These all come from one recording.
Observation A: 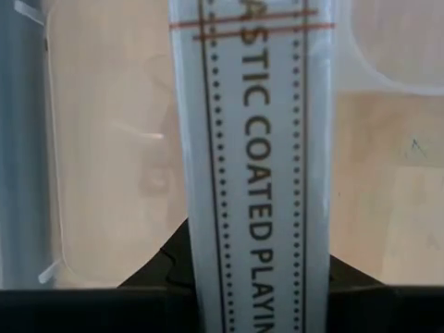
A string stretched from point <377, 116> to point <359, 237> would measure 7 centimetres.
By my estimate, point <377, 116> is 17 centimetres from the camera.
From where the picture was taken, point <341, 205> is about 18 centimetres away.
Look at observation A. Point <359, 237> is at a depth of 18 centimetres.
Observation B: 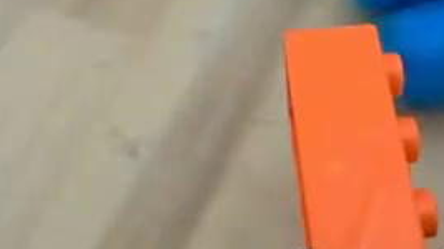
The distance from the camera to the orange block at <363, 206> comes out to 9 centimetres.
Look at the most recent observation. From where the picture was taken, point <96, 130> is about 18 centimetres away.
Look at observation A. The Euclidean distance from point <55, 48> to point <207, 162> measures 15 centimetres.
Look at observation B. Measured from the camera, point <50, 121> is 19 centimetres away.
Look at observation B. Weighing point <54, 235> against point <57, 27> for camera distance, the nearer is point <54, 235>.
